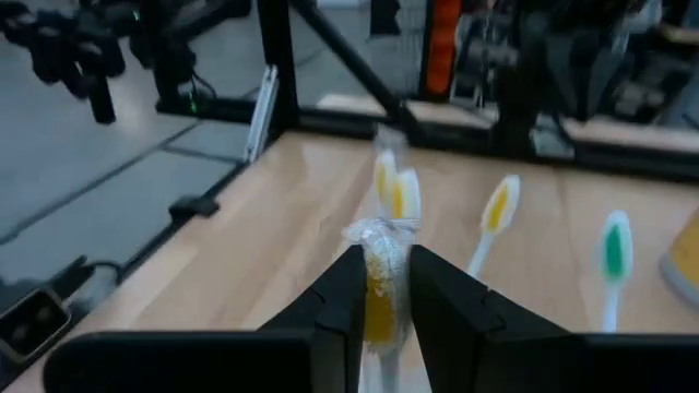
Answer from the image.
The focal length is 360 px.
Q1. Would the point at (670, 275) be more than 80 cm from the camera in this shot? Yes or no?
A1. No.

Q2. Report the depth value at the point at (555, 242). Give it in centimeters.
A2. 37

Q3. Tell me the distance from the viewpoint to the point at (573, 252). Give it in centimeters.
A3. 36

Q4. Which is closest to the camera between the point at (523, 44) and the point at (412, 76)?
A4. point at (523, 44)

